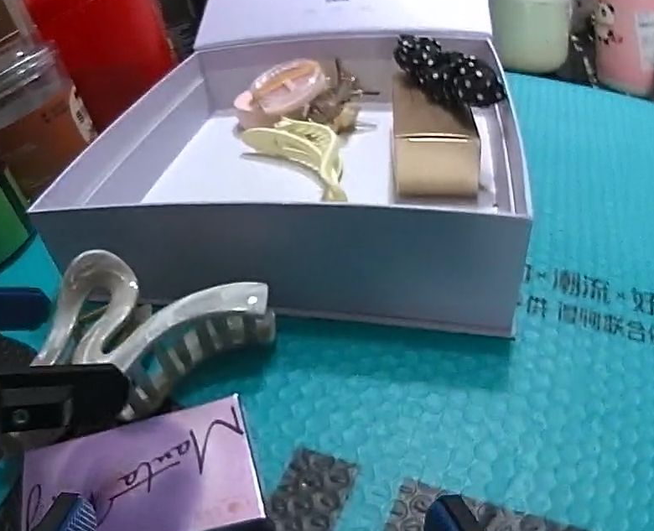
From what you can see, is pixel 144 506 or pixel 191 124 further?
pixel 191 124

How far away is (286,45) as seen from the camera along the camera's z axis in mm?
359

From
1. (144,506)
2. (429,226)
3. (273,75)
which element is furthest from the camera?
(273,75)

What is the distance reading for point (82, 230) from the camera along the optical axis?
216 millimetres

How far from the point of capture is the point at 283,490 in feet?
0.53

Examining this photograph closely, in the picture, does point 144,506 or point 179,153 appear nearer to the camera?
point 144,506

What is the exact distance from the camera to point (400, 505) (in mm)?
152

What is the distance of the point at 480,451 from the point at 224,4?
0.38 m

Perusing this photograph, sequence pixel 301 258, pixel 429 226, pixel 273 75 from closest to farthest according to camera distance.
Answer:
pixel 429 226
pixel 301 258
pixel 273 75

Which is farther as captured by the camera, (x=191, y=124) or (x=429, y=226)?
(x=191, y=124)

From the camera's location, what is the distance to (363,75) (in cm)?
36.3

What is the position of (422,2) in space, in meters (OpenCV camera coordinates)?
(0.074, -0.195, 0.342)

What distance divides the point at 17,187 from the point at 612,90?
49.9cm

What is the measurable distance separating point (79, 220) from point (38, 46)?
0.595ft

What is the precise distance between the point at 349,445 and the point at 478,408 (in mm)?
50

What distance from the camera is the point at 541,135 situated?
1.060 ft

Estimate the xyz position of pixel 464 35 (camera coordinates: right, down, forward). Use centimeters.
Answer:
(9.8, -16.2, 32.7)

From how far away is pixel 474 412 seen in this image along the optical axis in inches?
6.96

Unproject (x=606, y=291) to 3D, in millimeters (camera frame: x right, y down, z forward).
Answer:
(130, 7, 215)

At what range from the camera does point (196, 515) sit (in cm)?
14.0

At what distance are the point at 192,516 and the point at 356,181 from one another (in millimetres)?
207

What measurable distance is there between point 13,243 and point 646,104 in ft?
1.59

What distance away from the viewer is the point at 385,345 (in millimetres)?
205
